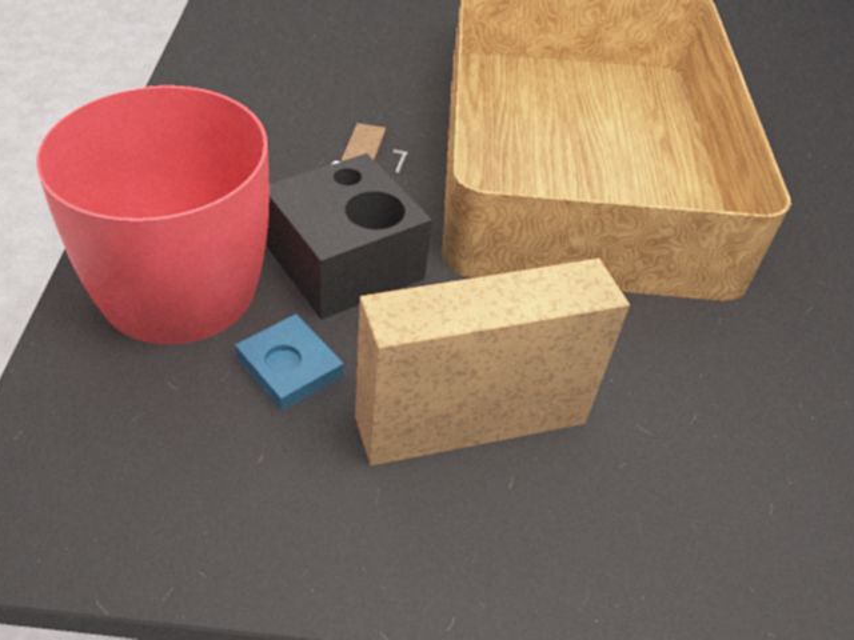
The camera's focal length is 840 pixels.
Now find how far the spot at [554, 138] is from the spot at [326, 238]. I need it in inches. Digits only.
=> 13.7
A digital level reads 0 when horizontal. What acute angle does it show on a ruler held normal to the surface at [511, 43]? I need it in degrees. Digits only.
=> 0
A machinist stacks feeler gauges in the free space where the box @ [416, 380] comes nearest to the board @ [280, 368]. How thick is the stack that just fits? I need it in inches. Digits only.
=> 1.5
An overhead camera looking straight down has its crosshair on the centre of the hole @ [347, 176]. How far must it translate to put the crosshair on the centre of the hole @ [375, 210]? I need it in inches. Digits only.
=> 2.0
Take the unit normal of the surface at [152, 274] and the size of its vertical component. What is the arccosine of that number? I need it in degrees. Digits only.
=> 86
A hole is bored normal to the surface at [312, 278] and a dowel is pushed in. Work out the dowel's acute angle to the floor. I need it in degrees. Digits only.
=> 0
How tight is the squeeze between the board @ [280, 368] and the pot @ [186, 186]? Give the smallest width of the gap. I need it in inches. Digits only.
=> 1.1
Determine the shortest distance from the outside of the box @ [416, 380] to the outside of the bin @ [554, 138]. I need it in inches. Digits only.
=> 4.3
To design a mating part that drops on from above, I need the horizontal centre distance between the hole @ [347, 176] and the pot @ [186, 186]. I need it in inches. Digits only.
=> 6.4
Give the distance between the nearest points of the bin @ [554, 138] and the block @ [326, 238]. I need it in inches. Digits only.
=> 1.1
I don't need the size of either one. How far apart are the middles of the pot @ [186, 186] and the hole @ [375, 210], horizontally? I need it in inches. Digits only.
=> 6.8
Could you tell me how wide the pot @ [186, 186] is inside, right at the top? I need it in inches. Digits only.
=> 6.6
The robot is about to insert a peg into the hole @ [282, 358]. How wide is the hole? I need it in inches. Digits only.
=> 1.2
